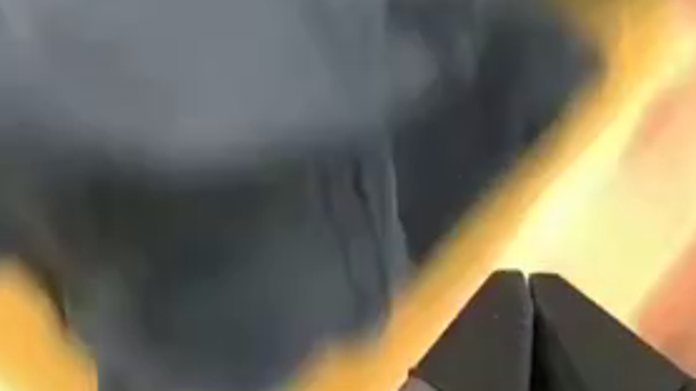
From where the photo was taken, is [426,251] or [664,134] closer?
[426,251]

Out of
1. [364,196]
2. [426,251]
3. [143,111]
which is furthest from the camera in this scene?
[426,251]

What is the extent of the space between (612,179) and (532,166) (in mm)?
74

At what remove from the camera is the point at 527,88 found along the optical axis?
0.715 ft

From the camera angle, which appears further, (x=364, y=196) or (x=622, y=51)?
(x=622, y=51)

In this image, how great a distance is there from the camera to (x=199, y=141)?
0.515ft

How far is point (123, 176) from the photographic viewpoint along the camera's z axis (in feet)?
0.507

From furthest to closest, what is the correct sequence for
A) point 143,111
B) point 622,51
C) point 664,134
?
point 664,134 > point 622,51 > point 143,111

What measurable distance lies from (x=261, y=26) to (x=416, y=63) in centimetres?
3.6

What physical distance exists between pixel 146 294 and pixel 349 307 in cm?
4.5

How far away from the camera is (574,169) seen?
279mm

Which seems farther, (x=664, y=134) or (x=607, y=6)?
(x=664, y=134)

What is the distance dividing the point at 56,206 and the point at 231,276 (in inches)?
1.42

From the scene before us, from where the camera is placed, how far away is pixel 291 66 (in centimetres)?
16.5

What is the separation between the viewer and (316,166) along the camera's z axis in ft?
0.554

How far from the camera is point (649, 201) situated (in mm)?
282

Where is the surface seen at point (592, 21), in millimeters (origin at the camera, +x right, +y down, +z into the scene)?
(73, -52, 232)

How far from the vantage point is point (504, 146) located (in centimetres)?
21.6

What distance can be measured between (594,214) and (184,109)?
0.170 m

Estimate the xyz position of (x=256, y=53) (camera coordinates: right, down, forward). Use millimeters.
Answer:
(-17, -28, 163)

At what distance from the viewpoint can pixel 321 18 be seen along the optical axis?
0.548ft

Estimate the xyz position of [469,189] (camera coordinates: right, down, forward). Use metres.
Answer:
(0.032, -0.002, 0.211)
